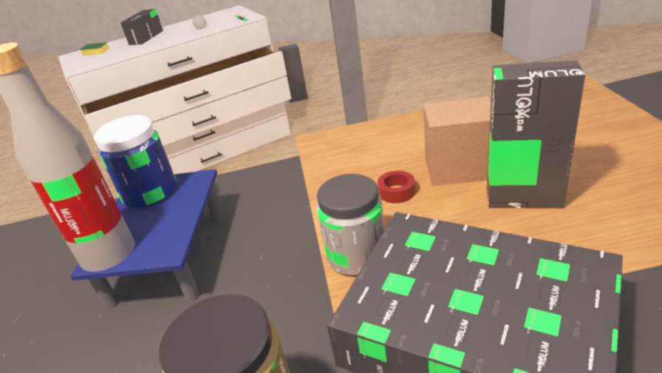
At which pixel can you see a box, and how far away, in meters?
[478, 304], 0.423 meters

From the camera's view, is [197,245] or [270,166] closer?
[197,245]

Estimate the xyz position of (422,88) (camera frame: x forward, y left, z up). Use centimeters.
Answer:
(264.8, -49.5, 52.7)

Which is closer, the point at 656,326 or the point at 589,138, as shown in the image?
the point at 656,326

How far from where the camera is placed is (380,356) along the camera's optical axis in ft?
1.368

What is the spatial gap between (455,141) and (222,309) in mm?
386

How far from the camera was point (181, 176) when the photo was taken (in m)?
0.657

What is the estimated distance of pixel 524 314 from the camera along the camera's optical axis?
1.336 feet

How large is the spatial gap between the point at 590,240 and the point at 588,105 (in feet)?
1.090

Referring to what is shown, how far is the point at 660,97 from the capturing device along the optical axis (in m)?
0.778

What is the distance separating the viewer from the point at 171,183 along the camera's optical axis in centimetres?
61.6

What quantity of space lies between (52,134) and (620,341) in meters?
0.542

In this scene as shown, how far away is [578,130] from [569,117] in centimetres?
23.4

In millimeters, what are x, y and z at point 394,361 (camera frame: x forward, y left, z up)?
(412, -53, -146)

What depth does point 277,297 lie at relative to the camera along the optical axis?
1.781 feet

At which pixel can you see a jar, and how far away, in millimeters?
(135,160), 569 millimeters

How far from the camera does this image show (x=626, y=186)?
0.613m

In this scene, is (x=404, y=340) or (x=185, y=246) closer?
(x=404, y=340)

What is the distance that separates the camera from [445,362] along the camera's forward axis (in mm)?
382
